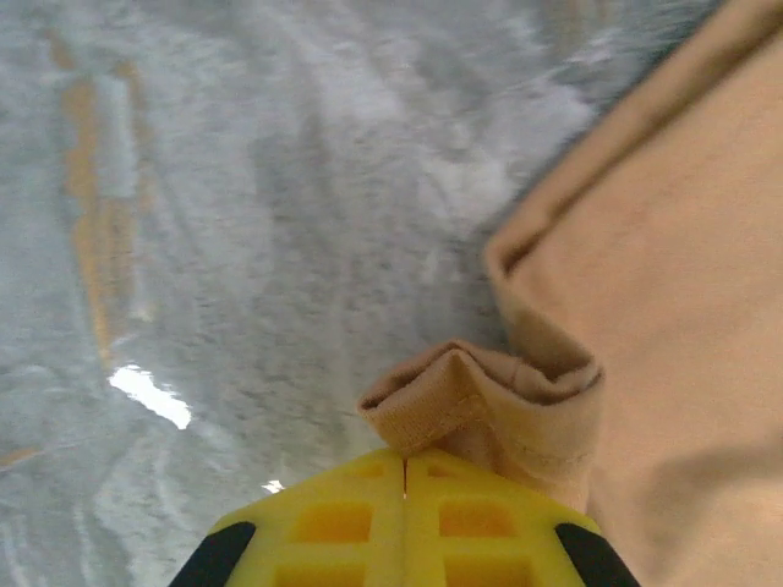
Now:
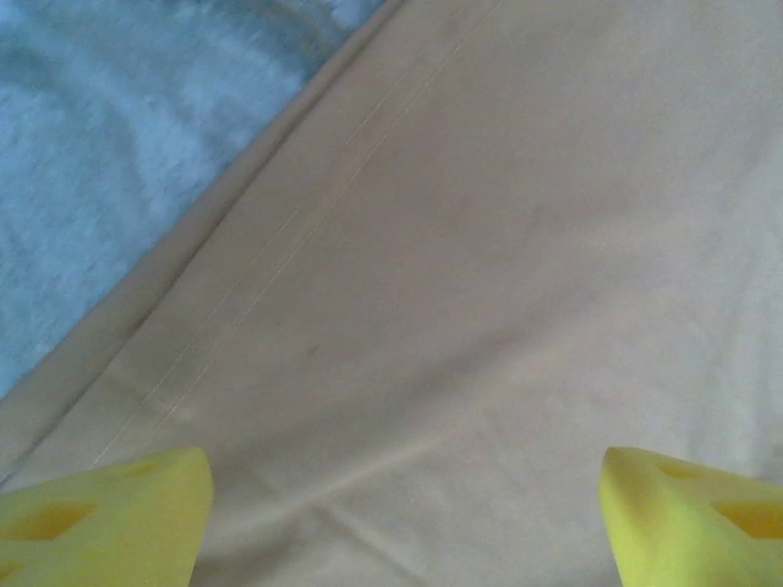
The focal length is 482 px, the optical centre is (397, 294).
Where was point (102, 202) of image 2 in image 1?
[278, 176]
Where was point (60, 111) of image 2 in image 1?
[240, 61]
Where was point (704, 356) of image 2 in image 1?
out of view
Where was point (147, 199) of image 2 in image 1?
[330, 174]
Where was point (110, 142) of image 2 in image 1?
[294, 100]
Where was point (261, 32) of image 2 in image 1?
out of view
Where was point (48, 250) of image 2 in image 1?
[215, 232]
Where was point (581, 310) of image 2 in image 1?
out of view
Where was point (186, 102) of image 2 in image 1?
[387, 49]
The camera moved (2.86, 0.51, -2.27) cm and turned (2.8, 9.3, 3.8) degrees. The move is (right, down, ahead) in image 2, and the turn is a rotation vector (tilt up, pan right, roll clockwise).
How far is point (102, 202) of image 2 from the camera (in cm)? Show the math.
Match in image 1: (278, 176)
Lens distortion: small
Corrected for the turn = (278, 176) rotated by (-2.8, -9.3, -3.8) degrees = (185, 206)
Disparity in x = 185 - 102 = 83 px
Pixels from centre = 185 - 397 = -212 px
Depth = (focal length × move right - pixels from centre × move ahead) / disparity = (482 × 2.86 - (-212) × (-2.27)) / 83 = (1378.52 - 481.24) / 83 = 897.28 / 83 = 10.8 cm
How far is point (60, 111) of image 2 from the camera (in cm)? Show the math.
Match in image 1: (240, 61)
Lens distortion: small
Corrected for the turn = (240, 61) rotated by (-2.8, -9.3, -3.8) degrees = (137, 88)
Disparity in x = 137 - 60 = 77 px
Pixels from centre = 137 - 397 = -260 px
Depth = (focal length × move right - pixels from centre × move ahead) / disparity = (482 × 2.86 - (-260) × (-2.27)) / 77 = (1378.52 - 590.2) / 77 = 788.32 / 77 = 10.2 cm
